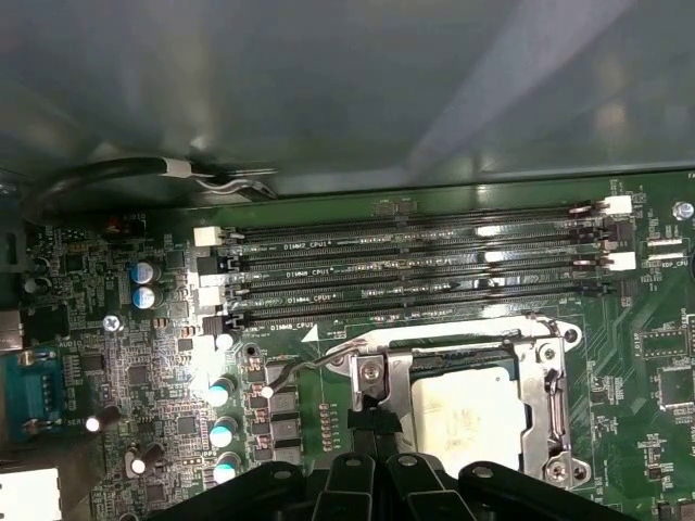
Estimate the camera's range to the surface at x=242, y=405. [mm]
Roughly 165 millimetres from the viewpoint.
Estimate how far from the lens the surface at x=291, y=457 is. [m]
Looks like 0.160 metres.
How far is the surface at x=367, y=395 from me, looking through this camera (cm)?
I'd estimate 16.2 centimetres.
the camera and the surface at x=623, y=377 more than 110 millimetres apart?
yes
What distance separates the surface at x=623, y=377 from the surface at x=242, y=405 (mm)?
It's about 155 millimetres.
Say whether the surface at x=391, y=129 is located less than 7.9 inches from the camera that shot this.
yes
